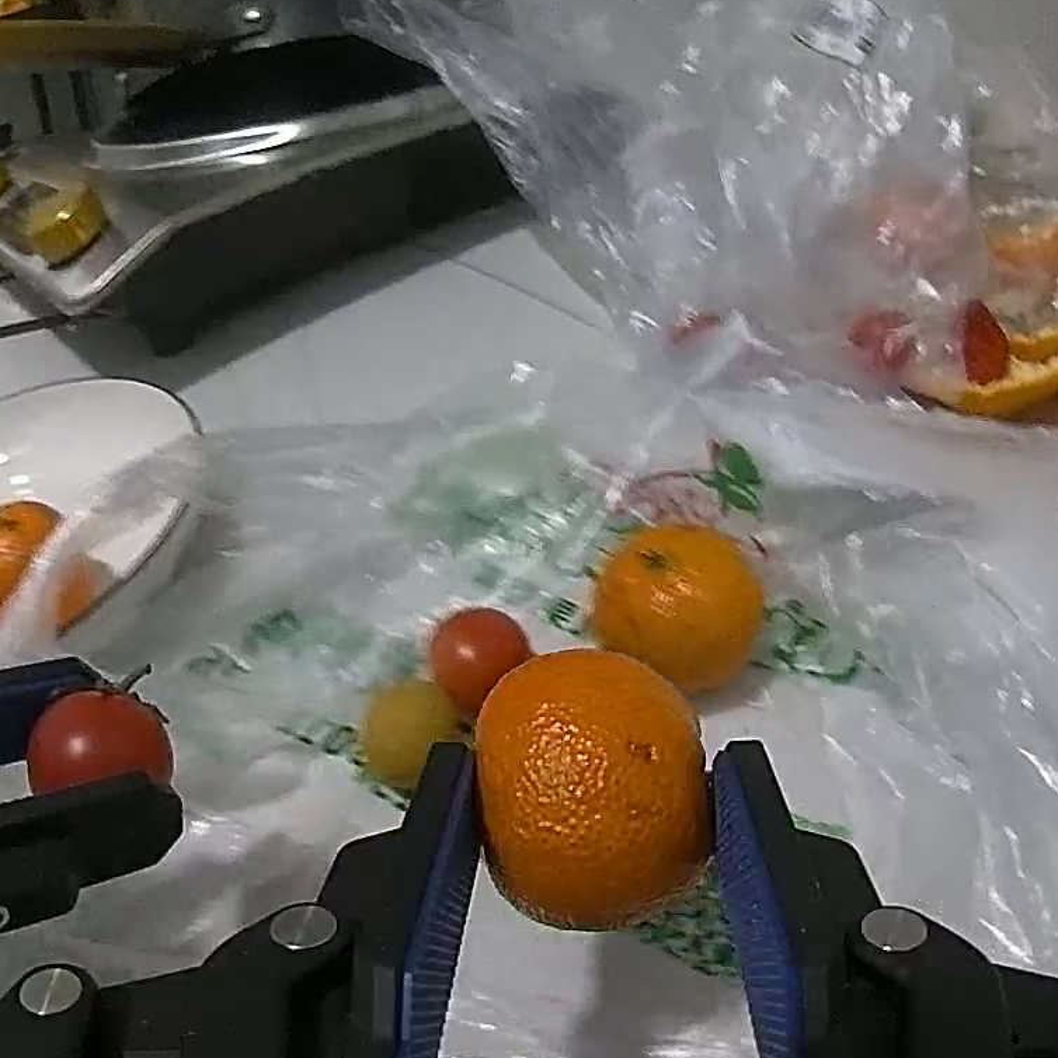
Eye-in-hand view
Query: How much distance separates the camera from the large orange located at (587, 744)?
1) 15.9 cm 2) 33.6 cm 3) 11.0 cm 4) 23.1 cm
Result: 3) 11.0 cm
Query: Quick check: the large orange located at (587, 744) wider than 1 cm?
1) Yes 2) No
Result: 1) Yes
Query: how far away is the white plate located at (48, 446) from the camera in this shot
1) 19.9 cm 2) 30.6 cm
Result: 2) 30.6 cm
